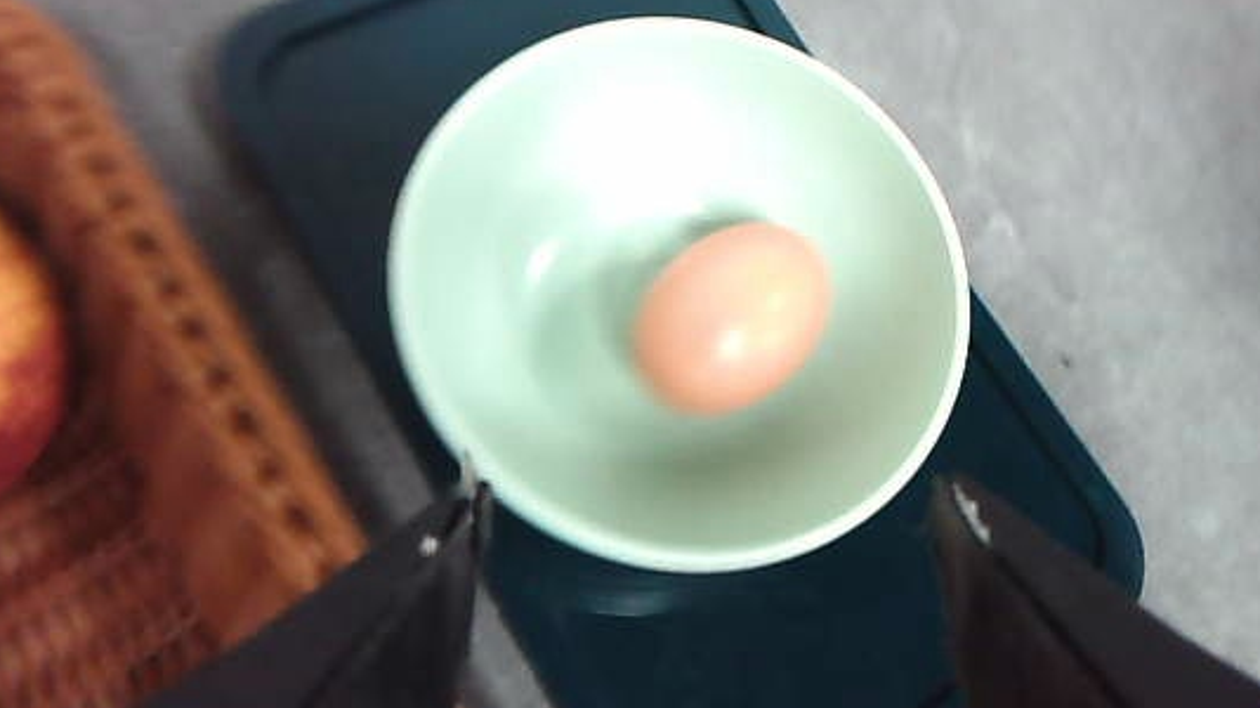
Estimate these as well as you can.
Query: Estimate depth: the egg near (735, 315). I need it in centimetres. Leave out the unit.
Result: 27.7
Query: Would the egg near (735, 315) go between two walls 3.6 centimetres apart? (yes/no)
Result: No
